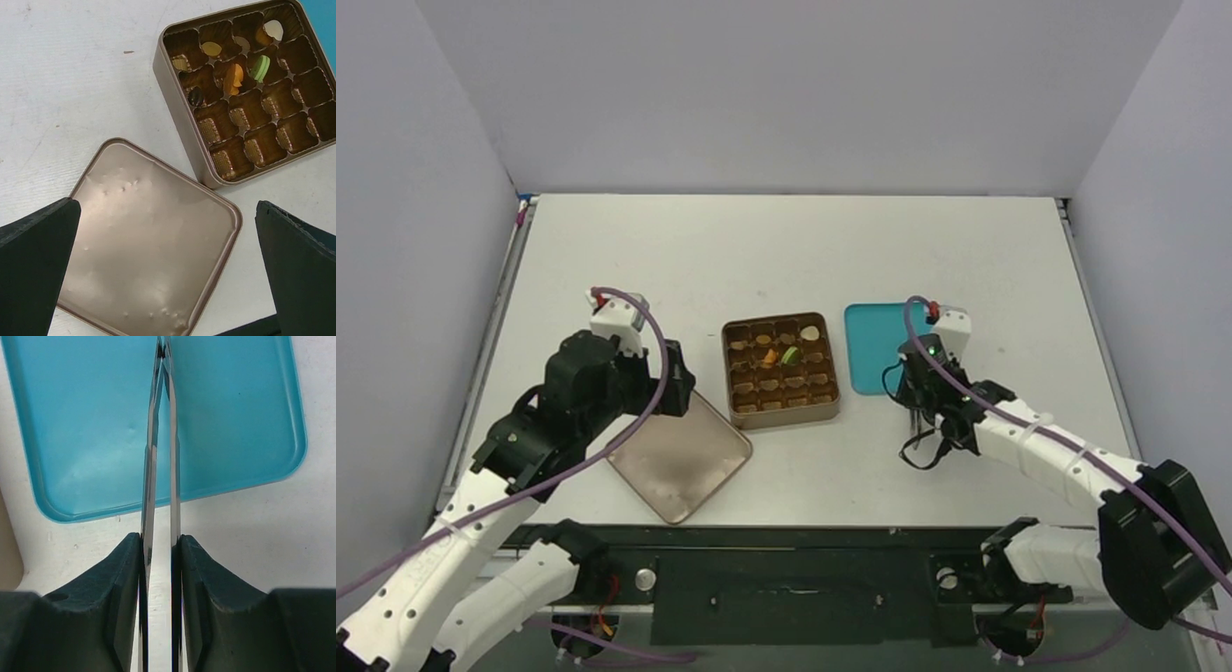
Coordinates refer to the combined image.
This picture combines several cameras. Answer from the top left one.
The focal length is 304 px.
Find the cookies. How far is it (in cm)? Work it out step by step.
Pixel: (235, 76)
Edges: (227, 94), (239, 65)
Span in the image = √((239 - 227)² + (94 - 65)²) = 31 px
True span ≈ 3.5 cm
Distance = focal length × true span / span in the image = 304 × 3.5 / 31 = 34.3 cm
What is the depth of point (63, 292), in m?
0.314
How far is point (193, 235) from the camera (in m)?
0.348
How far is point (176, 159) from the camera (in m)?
0.360
